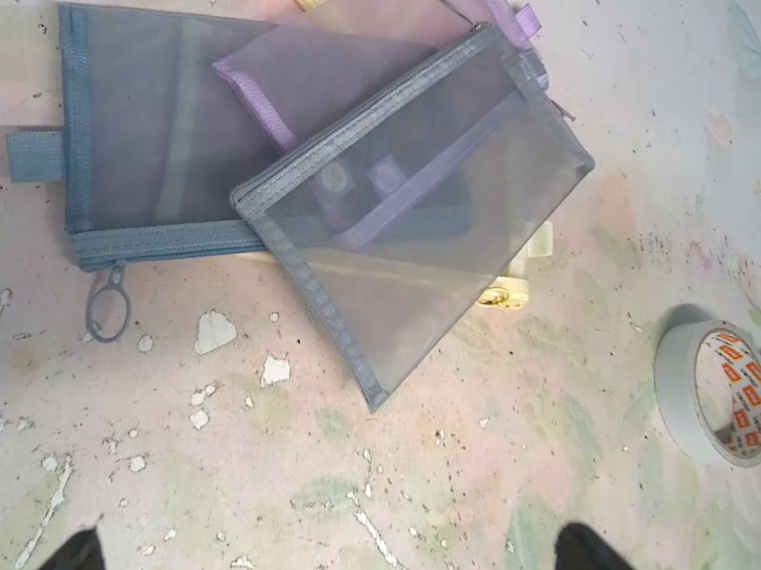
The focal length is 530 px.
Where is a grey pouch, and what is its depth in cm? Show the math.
Location: (391, 216)
Edge pixels: (364, 103), (487, 285)
Size in pixels = √((487 - 364)² + (285 - 103)²) = 220 px
Actual size ≈ 12.0 cm
Depth = focal length × actual size / size in pixels = 530 × 12.0 / 220 = 28.9 cm
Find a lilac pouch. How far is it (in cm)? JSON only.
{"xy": [328, 58], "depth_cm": 30.7}
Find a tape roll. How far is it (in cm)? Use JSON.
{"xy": [687, 374], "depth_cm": 35.5}
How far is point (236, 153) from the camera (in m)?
0.28
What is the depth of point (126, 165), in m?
0.26
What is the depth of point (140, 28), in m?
0.28
